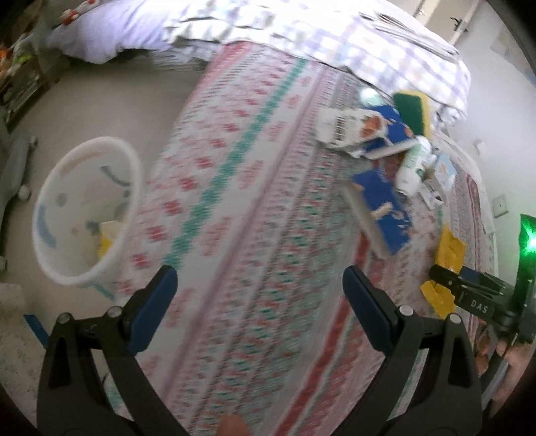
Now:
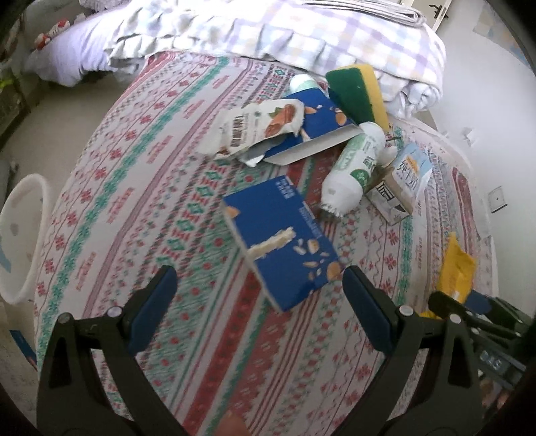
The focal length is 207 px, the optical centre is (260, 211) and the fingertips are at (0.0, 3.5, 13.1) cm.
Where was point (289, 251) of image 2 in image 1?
[390, 217]
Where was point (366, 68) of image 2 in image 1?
[424, 97]
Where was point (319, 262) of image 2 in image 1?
[405, 225]
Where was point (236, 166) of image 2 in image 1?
[341, 155]
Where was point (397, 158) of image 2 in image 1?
[436, 163]
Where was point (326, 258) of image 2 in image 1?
[407, 223]
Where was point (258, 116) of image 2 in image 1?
[354, 120]
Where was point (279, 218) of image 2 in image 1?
[381, 195]
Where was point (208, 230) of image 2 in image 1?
[333, 201]
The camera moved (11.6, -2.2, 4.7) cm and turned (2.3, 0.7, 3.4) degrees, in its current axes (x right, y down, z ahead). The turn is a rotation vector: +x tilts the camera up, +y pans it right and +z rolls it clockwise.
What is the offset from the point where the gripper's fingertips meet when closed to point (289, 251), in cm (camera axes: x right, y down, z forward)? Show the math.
Same point in image 1: (390, 217)
Lens distortion: too large to triangulate
Depth ≈ 14.0 cm
Right of the camera = (x - centre x) × depth / focal length = (289 - 260) × 14.0 / 207 = 2.0 cm
Down from the camera = (y - centre y) × depth / focal length = (251 - 211) × 14.0 / 207 = 2.7 cm
Offset = (right, down, depth) - fingertips = (2.0, 2.7, 14.0) - (0.0, 3.5, 13.1) = (2.0, -0.8, 0.9) cm
Between the fingers? maybe
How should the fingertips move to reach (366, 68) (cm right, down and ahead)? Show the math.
Same point in image 1: (424, 97)
Lens distortion: too large to triangulate
Depth ≈ 15.8 cm
Right of the camera ≈ 11.3 cm
Down from the camera ≈ -15.1 cm
Offset = (right, down, depth) - fingertips = (11.3, -15.1, 15.8) - (0.0, 3.5, 13.1) = (11.3, -18.6, 2.7) cm
Between the fingers? no
